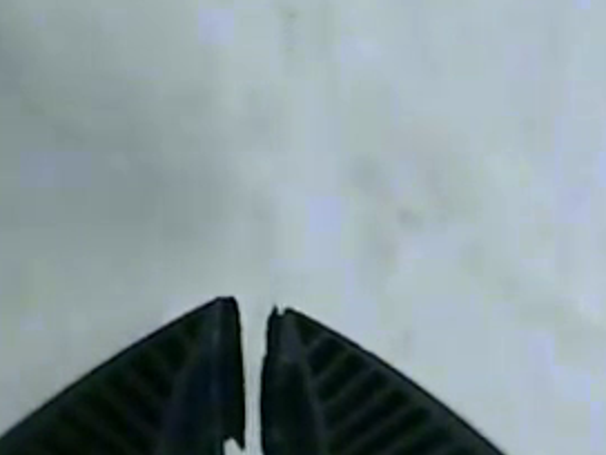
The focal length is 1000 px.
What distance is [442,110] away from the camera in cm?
13.9

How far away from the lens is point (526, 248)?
0.14 m

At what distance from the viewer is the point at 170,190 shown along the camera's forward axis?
0.14 m

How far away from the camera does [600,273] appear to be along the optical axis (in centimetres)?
14.6

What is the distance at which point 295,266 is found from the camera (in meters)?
0.15

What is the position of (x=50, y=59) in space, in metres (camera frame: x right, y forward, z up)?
(-0.035, 0.137, 0.023)

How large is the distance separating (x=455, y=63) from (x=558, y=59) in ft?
0.05

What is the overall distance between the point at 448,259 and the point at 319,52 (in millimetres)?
35

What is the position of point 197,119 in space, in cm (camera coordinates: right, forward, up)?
(-1.5, 14.0, 1.5)

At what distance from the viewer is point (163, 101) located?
13.9 centimetres

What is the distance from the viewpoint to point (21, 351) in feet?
0.49

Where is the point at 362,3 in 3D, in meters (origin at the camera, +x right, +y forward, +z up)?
(0.008, 0.135, 0.030)

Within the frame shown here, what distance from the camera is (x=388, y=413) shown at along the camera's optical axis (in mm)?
109

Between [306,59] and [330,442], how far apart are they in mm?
55

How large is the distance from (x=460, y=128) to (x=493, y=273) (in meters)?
0.02

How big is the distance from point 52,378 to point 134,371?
1.67 inches

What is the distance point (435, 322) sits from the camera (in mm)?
148

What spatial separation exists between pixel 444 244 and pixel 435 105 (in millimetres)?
20
